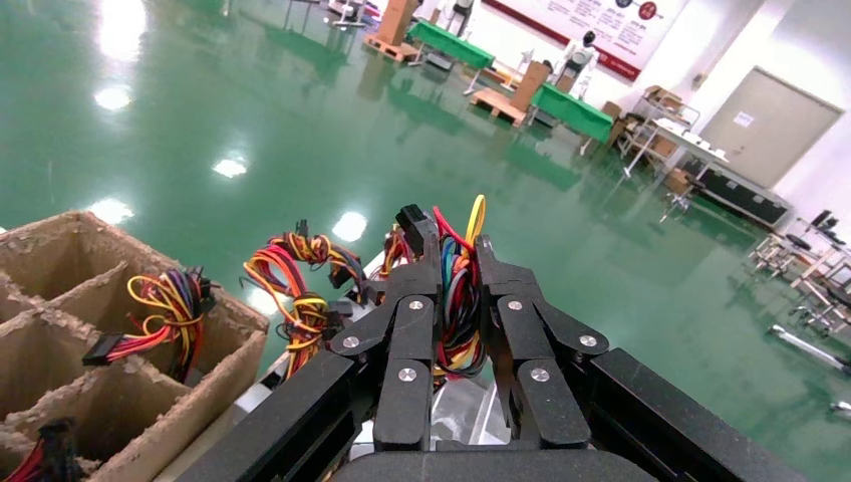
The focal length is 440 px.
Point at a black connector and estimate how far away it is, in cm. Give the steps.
Pixel: (95, 356)
Edge pixels: (93, 364), (118, 334)
Apparent span = √((118 − 93)² + (364 − 334)²) = 39 px
Actual span ≈ 3.2 cm
Depth = focal length × actual span / apparent span = 440 × 3.2 / 39 = 36.1 cm
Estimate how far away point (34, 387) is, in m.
0.433
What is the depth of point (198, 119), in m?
2.620
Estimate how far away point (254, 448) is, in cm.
7.3
